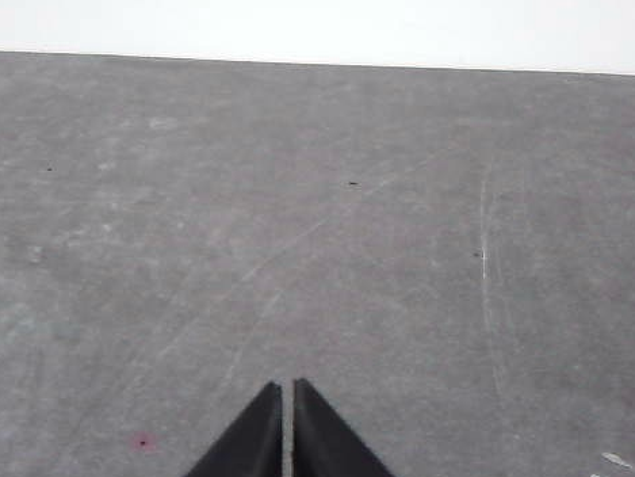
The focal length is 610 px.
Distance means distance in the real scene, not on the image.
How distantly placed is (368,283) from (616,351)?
0.419 feet

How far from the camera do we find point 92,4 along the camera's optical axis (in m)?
0.668

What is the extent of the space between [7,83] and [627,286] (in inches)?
22.41

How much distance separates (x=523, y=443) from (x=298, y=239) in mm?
180

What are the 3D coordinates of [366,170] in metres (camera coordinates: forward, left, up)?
(0.473, -0.037, 0.052)

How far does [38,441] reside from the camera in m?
0.244

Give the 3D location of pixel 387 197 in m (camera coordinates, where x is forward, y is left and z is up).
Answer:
(0.438, -0.050, 0.029)

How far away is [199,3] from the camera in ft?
2.193

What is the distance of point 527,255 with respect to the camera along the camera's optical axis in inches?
15.02

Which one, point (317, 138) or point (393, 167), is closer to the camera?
point (393, 167)

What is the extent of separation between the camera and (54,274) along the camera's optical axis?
33.9 centimetres

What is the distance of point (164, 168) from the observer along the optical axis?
1.507 ft

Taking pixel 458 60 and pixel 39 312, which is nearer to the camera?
pixel 39 312

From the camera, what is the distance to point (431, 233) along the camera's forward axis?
1.302ft

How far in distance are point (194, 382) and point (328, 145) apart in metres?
0.280

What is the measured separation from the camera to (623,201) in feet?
1.469

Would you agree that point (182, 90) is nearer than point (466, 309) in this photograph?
No

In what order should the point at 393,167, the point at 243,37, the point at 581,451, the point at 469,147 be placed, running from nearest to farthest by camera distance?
the point at 581,451, the point at 393,167, the point at 469,147, the point at 243,37

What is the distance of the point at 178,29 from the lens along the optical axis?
681 millimetres

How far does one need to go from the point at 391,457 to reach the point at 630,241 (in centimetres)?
24.2

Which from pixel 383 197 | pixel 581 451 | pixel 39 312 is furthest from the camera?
pixel 383 197

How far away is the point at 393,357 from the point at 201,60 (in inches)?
19.67

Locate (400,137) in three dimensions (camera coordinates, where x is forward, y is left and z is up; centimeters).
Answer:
(52.8, -7.0, 8.6)
